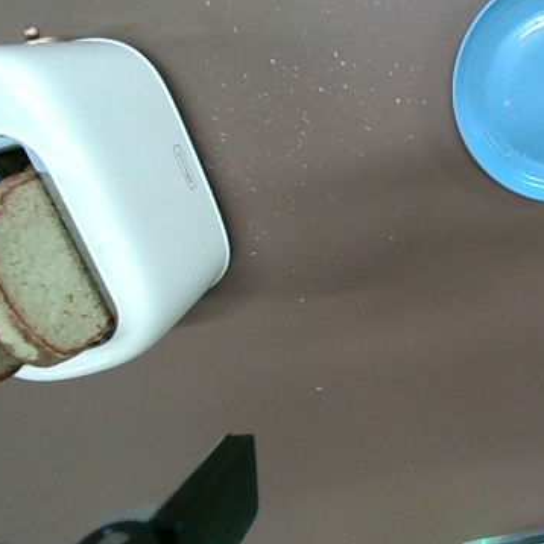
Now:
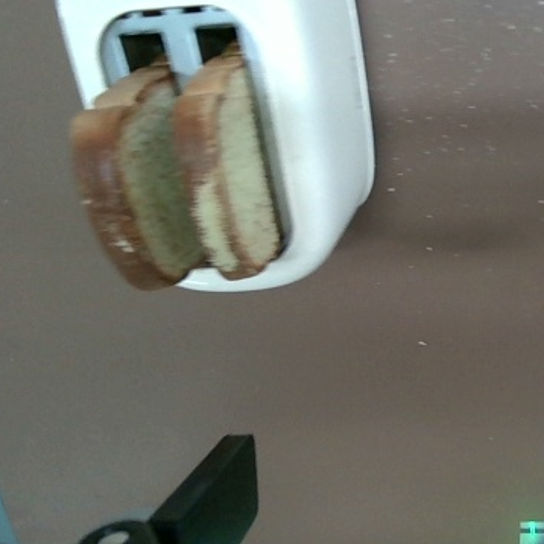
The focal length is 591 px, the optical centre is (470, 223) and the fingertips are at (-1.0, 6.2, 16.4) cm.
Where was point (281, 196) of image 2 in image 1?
[101, 283]
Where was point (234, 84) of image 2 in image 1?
[19, 197]
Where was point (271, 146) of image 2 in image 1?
[79, 242]
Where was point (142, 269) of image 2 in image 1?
out of view
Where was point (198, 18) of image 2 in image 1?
out of view
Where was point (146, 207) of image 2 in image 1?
out of view
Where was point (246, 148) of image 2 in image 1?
[44, 249]
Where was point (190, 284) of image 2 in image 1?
[30, 377]
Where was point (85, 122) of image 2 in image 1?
out of view
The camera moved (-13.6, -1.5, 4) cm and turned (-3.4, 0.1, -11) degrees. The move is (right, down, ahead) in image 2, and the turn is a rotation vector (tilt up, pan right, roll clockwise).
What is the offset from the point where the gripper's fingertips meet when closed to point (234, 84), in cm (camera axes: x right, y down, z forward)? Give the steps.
Same point in image 1: (19, 197)
Lens distortion: small
Without the rotation = (19, 197) rotated by (3.4, -0.1, 11) degrees = (30, 75)
Shift in x = 30 - 234 = -204 px
Pixels from centre = 30 - 470 = -440 px
Depth = (focal length · move right - pixels from centre · move ahead) / shift = (591 · (-13.6) - (-440) · 4) / (-204) = (-8037.6 - (-1760)) / (-204) = -6277.6 / (-204) = 30.8 cm
Right of the camera = (x - centre x) · depth / focal length = (234 - 470) · 30.8 / 591 = -12.3 cm
Down from the camera = (y - centre y) · depth / focal length = (84 - 223) · 30.8 / 591 = -7.2 cm
From the fingertips = (right, down, depth) - fingertips = (-12.3, -7.2, 30.8) - (-1.0, 6.2, 16.4) = (-11.3, -13.4, 14.4) cm
Between the fingers? no
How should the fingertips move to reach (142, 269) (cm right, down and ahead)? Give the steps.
Same point in image 1: out of view, so can't triangulate
Estimated depth ≈ 29.1 cm
Right of the camera ≈ -16.3 cm
Down from the camera ≈ 2.3 cm
From the fingertips = (right, down, depth) - fingertips = (-16.3, 2.3, 29.1) - (-1.0, 6.2, 16.4) = (-15.3, -3.9, 12.7) cm
Between the fingers? no
